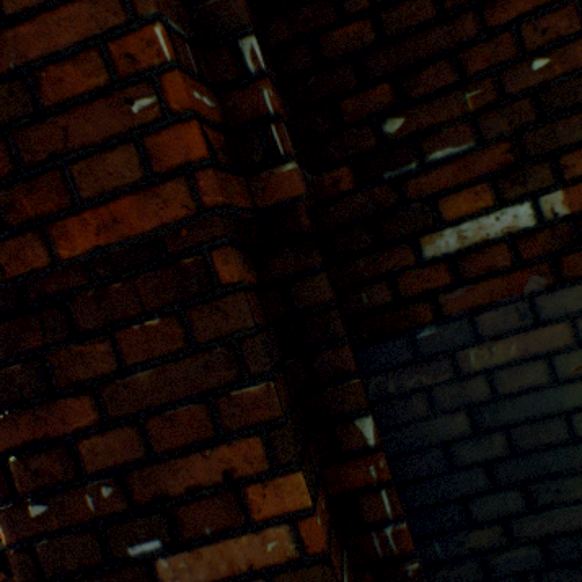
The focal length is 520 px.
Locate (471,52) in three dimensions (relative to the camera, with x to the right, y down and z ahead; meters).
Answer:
(0.52, -0.67, 1.51)

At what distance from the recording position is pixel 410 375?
64.2 inches

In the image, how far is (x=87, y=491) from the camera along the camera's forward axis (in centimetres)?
107

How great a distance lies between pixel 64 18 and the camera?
0.98 m

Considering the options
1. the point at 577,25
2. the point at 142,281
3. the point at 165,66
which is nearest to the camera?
the point at 165,66

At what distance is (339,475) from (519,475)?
66 cm

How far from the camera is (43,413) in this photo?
1.08 metres

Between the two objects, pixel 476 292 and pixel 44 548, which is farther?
pixel 476 292

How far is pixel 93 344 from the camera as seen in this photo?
1.07 m

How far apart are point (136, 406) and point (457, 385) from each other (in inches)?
39.5

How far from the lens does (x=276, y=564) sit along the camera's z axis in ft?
3.36

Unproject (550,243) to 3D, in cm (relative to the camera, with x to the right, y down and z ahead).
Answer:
(76, -13, 153)

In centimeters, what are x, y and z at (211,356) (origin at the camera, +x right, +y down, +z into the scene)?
(-16, 13, 104)

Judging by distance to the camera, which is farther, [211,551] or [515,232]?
[515,232]

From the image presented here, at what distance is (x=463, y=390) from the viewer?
161 centimetres

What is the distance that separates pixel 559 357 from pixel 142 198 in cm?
127

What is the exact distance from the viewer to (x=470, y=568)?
1619 mm

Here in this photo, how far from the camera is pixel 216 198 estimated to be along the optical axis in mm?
1011

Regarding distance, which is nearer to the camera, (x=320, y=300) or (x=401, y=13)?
(x=320, y=300)

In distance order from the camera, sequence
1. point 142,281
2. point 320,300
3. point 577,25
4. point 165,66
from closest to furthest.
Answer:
point 165,66
point 142,281
point 320,300
point 577,25

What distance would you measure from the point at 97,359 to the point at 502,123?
127 centimetres

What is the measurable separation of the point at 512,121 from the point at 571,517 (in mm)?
1203
